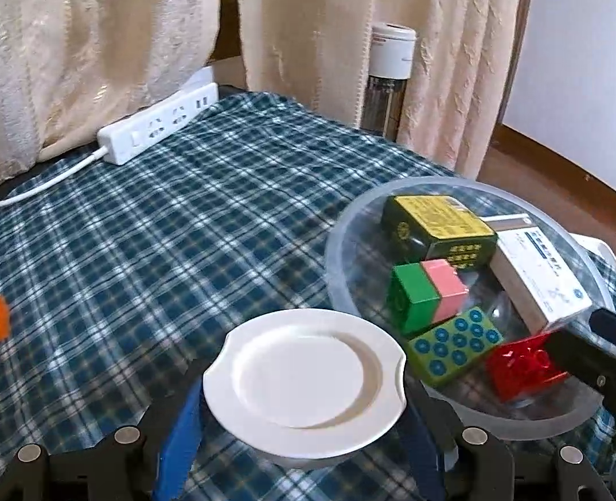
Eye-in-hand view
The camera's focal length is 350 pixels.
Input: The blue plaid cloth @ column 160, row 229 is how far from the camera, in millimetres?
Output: Approximately 277 millimetres
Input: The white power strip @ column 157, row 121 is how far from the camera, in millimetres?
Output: Approximately 383 millimetres
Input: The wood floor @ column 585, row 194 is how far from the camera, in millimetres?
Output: Approximately 1873 millimetres
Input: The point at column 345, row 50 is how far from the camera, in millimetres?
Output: Approximately 500 millimetres
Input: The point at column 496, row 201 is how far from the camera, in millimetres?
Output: Approximately 282 millimetres
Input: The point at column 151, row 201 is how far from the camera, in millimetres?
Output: Approximately 304 millimetres
